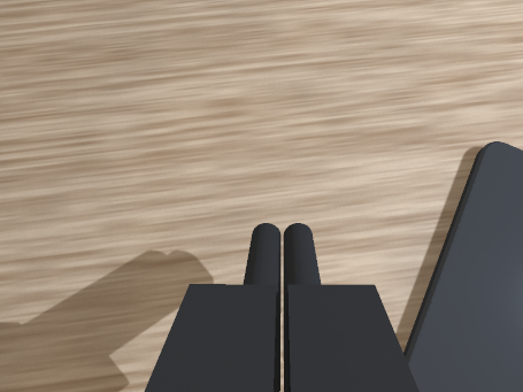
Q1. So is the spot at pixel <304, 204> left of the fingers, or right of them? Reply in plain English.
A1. The lateral correction needed for the spot at pixel <304, 204> is to the right.

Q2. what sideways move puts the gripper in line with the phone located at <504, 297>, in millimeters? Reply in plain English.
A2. The lateral shift required before the jaws line up with the phone located at <504, 297> is 96 mm to the right.

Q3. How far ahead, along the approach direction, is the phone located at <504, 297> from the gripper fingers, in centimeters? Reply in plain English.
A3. The gripper's remaining advance to be level with the phone located at <504, 297> is 1.7 cm.

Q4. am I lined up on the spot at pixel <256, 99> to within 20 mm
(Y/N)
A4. N

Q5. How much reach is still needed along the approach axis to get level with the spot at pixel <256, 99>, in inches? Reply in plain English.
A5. The axial distance from the jaws to the spot at pixel <256, 99> is 3.3 in.

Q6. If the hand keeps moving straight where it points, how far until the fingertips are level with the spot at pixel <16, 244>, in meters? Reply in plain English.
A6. In the gripper's forward direction, the gap from the tips to the spot at pixel <16, 244> measures 0.036 m.

